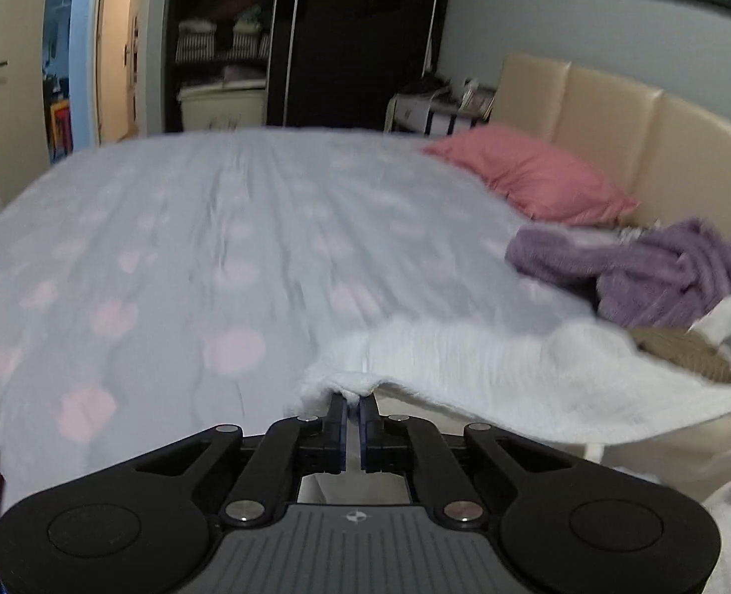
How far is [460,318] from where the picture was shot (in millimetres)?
503

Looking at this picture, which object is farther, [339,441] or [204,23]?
[204,23]

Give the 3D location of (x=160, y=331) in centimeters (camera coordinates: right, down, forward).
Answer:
(-24.4, 3.8, 39.3)

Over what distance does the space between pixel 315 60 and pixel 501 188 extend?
5.400 ft

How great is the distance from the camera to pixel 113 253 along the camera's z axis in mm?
513

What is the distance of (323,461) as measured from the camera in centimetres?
9.0

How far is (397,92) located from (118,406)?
2410mm

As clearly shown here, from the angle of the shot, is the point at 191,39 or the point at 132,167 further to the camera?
the point at 191,39

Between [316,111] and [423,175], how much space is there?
1463mm

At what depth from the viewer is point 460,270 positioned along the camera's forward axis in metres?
0.613

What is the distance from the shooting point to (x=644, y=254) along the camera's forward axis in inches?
21.78

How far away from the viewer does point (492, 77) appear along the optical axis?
1.711 metres

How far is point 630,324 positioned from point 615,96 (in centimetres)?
101.8

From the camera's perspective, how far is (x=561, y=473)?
0.219 feet

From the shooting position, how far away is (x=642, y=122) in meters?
0.880

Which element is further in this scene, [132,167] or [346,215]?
[132,167]

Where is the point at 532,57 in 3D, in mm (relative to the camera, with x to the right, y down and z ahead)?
(759, -1093, 1299)

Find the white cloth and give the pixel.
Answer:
[503,370]
